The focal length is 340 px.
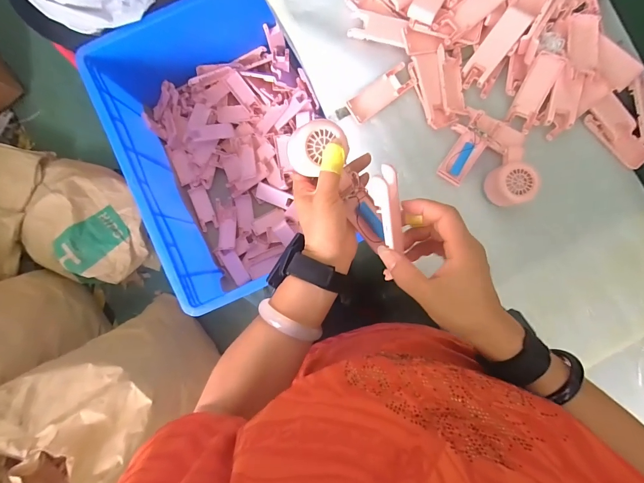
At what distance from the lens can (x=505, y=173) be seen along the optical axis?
1.535 feet

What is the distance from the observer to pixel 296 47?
523mm

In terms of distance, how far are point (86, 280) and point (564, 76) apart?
4.419ft

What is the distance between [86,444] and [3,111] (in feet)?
4.086

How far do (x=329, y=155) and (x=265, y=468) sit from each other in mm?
268

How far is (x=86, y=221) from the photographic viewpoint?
108.5cm

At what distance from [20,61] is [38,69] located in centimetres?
23.7

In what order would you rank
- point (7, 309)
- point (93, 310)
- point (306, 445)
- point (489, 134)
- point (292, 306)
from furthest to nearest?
point (93, 310) > point (7, 309) > point (489, 134) > point (292, 306) > point (306, 445)

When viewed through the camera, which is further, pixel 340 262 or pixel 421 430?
pixel 340 262

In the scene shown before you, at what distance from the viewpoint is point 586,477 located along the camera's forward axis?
210 millimetres

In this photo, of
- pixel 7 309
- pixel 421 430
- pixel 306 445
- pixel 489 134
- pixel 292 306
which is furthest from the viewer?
pixel 7 309

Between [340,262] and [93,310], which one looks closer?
[340,262]

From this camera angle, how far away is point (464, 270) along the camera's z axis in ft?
0.923

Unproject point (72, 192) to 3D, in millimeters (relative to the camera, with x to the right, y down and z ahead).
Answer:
(-796, -156, 1082)

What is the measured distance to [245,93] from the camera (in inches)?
30.97

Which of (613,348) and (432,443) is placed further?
(613,348)

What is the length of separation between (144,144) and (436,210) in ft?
2.210

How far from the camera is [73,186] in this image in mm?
1086

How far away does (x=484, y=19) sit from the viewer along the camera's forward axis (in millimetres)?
486

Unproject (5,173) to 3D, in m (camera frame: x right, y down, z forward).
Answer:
(-1.084, -0.233, 1.161)

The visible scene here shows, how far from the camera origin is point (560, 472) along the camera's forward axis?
0.706ft

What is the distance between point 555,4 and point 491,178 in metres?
0.245

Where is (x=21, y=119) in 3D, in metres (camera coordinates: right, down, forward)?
(-1.156, -0.470, 1.306)
